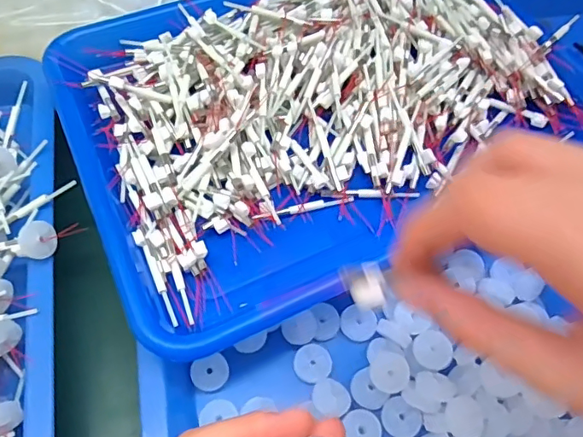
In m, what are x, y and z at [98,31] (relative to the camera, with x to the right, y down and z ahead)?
(-0.134, -0.130, 0.343)

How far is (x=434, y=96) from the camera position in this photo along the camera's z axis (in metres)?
0.32

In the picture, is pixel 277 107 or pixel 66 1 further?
pixel 66 1

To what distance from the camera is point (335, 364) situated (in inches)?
11.27

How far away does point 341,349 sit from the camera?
0.29 m

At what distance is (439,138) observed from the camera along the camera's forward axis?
32.0cm

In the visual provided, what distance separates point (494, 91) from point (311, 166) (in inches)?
5.67

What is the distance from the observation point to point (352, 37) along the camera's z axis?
0.35 meters

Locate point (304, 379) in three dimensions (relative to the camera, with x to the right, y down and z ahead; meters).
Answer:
(0.007, 0.090, 0.282)

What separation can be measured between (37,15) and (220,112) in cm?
16.4

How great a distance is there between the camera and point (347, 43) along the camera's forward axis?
348 mm

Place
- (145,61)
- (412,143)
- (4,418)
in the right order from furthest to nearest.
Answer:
(145,61) → (412,143) → (4,418)

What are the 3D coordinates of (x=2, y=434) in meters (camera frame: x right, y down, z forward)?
(-0.141, 0.105, 0.245)

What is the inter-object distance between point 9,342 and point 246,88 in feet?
0.66

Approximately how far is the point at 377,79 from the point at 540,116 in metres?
0.11

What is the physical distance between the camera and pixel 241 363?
0.936 ft

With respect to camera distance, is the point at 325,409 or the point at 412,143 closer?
the point at 325,409

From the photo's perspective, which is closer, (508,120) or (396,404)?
(396,404)

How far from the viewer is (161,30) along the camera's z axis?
1.172 feet

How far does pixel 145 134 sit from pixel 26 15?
0.14m

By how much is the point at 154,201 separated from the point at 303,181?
0.09 metres

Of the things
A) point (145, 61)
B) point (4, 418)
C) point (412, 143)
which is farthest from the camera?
point (145, 61)

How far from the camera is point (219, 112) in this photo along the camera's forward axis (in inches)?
12.45
